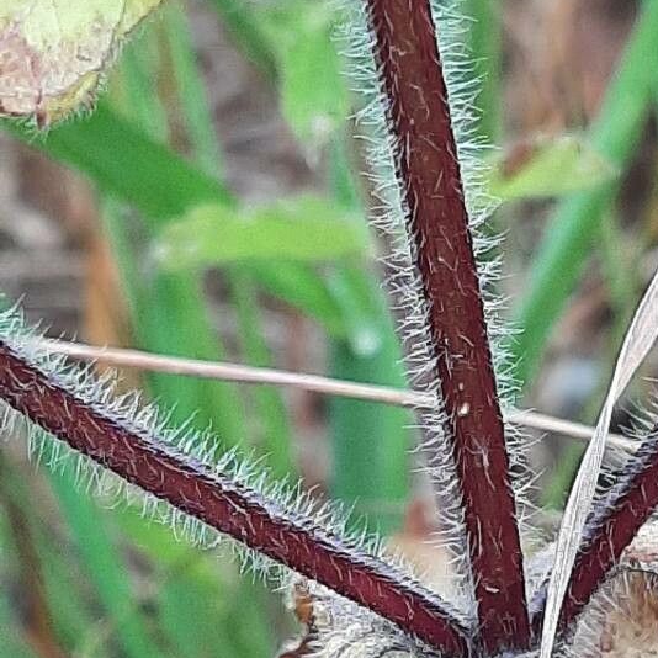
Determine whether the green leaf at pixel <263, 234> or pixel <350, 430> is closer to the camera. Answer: The green leaf at pixel <263, 234>, by the look of it.
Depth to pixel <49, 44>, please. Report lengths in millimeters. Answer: I'd say 157 millimeters.
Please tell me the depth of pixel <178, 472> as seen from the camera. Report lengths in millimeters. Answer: That's 185 millimeters.
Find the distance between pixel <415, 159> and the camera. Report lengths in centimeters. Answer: Approximately 17.6 centimeters.
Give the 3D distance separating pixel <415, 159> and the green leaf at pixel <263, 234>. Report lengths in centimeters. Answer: 6.7 centimeters or so.
